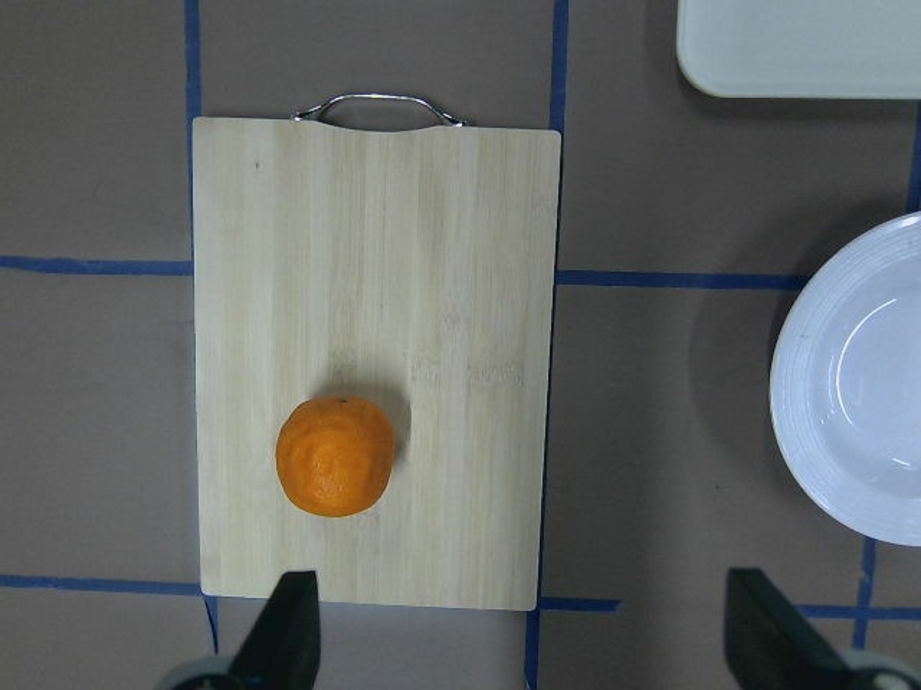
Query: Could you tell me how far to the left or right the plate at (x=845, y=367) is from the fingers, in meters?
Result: Probably 0.243 meters right.
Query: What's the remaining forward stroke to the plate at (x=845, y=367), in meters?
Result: Close to 0.296 meters.
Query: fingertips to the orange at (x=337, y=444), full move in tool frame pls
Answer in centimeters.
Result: It's 9.0 centimeters left, 2.8 centimeters down and 23.8 centimeters forward.
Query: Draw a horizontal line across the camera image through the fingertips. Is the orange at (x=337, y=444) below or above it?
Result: The orange at (x=337, y=444) appears above the fingertips in the camera image.
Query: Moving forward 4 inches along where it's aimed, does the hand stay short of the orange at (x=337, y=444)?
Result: Yes
